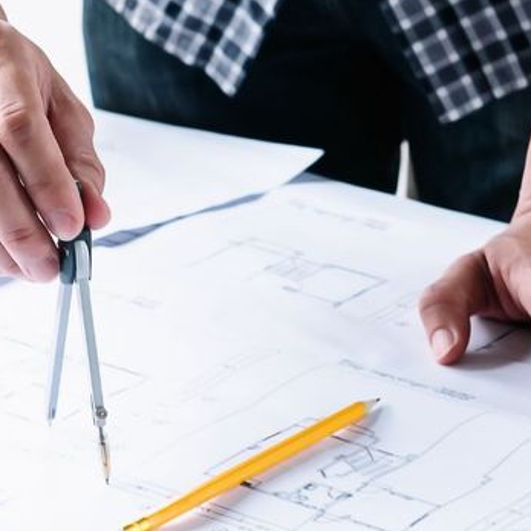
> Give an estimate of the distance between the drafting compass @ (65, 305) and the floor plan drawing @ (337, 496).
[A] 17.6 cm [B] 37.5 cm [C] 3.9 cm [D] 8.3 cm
[A] 17.6 cm
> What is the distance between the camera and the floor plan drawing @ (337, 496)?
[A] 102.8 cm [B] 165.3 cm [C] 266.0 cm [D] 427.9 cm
[A] 102.8 cm
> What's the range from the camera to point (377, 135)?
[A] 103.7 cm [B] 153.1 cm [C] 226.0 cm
[B] 153.1 cm
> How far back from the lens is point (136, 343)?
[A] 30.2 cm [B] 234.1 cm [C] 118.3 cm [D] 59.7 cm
[C] 118.3 cm
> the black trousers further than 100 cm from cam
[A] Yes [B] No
[A] Yes
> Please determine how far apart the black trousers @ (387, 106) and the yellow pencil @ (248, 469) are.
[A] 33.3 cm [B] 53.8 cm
[B] 53.8 cm
